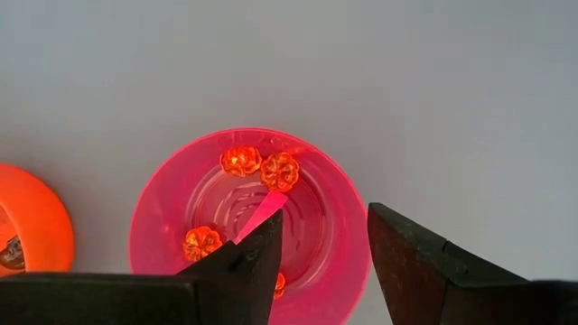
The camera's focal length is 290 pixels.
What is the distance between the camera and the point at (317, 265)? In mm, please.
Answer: 183 millimeters
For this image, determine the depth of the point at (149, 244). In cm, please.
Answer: 15.5 centimeters
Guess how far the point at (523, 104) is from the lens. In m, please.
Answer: 0.190 meters
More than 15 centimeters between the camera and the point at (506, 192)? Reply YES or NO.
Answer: YES
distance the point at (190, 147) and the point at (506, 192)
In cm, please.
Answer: 20.3 centimeters
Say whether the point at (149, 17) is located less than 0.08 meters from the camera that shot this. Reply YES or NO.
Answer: NO
